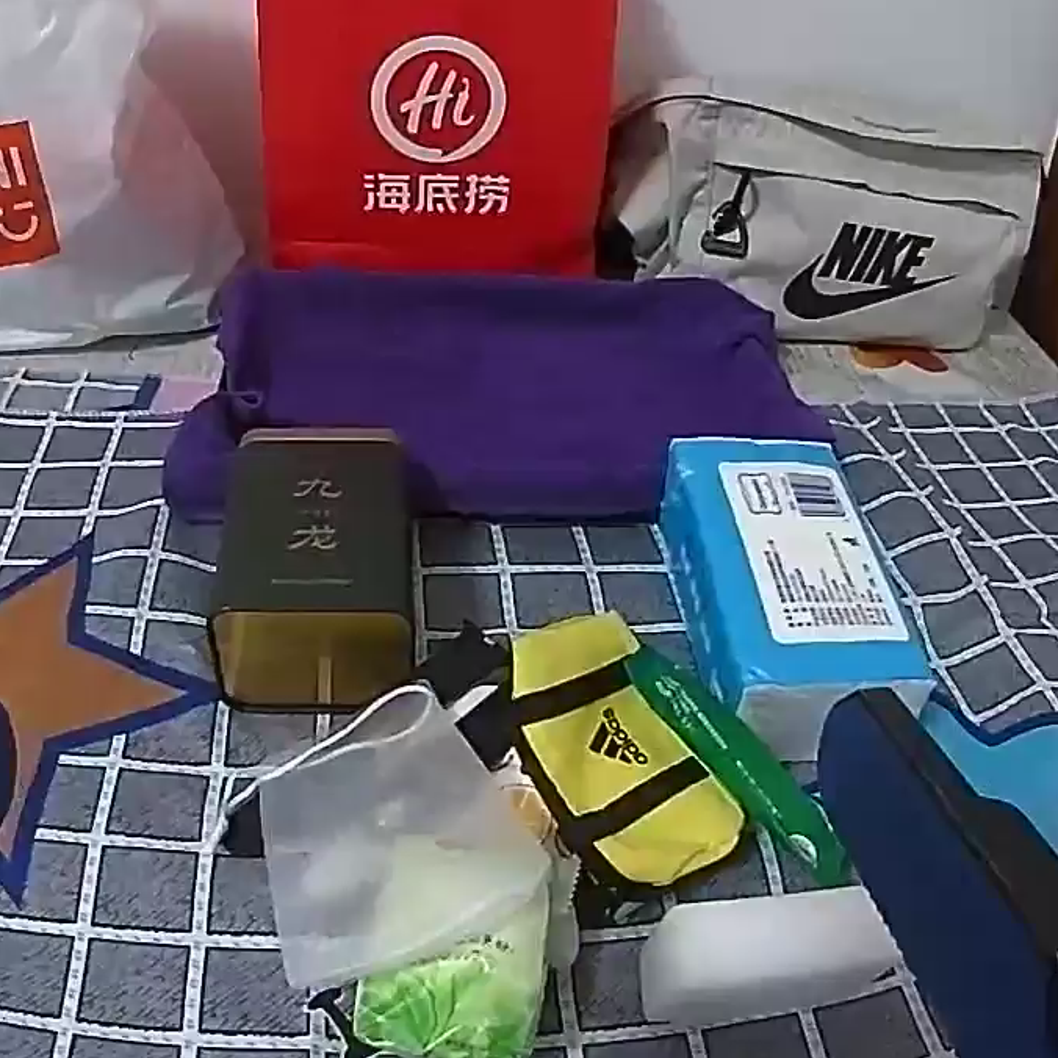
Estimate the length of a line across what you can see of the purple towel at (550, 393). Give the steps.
Physical size ≈ 34.0 cm
Opposite edges: (218, 392), (794, 395)
Size in the image = √((794 − 218)² + (395 − 392)²) = 576 px
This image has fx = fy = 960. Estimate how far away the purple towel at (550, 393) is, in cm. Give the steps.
Distance = focal length × physical size ÷ size in the image = 960 × 34.0 ÷ 576 = 56.7 cm
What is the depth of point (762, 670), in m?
0.345
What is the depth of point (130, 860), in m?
0.320
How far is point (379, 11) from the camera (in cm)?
55.3
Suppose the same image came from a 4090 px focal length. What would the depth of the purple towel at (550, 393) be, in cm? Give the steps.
Distance = focal length × physical size ÷ size in the image = 4090 × 34.0 ÷ 576 = 241.4 cm
